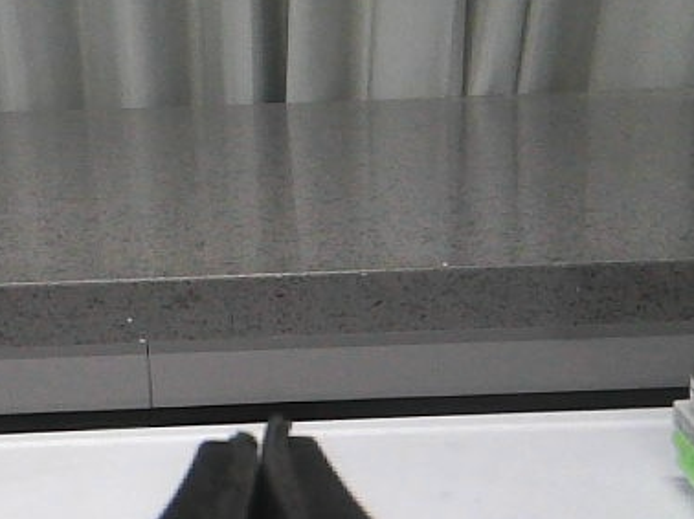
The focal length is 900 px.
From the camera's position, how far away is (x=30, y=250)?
557 mm

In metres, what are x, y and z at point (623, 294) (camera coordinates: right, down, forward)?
(0.156, 0.020, 0.532)

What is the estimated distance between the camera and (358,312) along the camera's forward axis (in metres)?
0.523

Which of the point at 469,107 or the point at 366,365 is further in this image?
the point at 469,107

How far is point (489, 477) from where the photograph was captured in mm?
488

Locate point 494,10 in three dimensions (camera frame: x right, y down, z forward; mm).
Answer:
(167, -286, 1071)

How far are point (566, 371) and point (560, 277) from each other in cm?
6.8

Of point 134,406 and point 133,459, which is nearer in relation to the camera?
point 133,459

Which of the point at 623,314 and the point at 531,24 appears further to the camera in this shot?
the point at 531,24

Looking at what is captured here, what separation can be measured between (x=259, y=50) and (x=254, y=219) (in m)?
0.497

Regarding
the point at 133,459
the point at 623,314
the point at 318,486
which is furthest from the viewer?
the point at 623,314

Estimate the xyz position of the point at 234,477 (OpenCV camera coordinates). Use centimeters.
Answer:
(-1.4, 2.6, 10.7)

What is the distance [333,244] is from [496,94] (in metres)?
0.604

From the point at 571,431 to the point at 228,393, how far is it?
7.95 inches

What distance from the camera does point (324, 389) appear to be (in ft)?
1.807

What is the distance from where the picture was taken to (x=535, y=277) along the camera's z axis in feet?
1.720

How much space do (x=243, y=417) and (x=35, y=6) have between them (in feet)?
2.277

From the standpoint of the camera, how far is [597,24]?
3.789 ft

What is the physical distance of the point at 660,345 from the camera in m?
0.556

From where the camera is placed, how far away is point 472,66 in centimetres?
110.2

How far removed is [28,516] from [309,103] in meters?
0.717

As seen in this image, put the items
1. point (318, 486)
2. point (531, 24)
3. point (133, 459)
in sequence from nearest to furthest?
point (318, 486)
point (133, 459)
point (531, 24)

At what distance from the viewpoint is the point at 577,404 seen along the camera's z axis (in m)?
0.566
